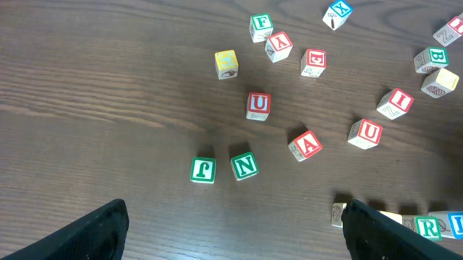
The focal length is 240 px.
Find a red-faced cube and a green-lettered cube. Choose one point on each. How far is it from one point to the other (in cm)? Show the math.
Red-faced cube: at (304, 146), depth ≈ 31.6 cm
Green-lettered cube: at (203, 166), depth ≈ 30.2 cm
Gap in the image plane ≈ 13.6 cm
Depth gap = 31.6 - 30.2 = 1.4 cm
Distance = √(gap in the image plane² + depth gap²) = √(13.6² + 1.4²) = 13.7 cm
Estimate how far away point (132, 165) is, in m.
0.328
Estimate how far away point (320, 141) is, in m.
0.351
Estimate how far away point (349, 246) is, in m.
0.088
